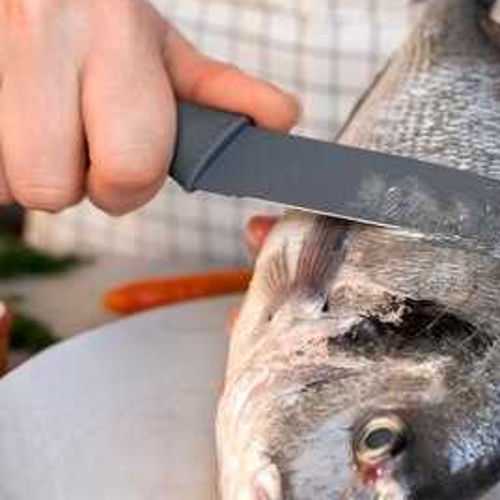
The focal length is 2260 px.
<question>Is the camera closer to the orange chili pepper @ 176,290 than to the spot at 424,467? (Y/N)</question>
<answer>N.</answer>
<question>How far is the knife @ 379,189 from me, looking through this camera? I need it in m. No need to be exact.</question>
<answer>0.75 m.</answer>
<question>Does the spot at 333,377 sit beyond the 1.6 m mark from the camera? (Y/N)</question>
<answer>N.</answer>
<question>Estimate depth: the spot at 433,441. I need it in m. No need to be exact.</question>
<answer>0.68 m.</answer>
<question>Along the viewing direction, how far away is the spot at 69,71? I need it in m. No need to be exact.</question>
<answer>0.72 m.</answer>
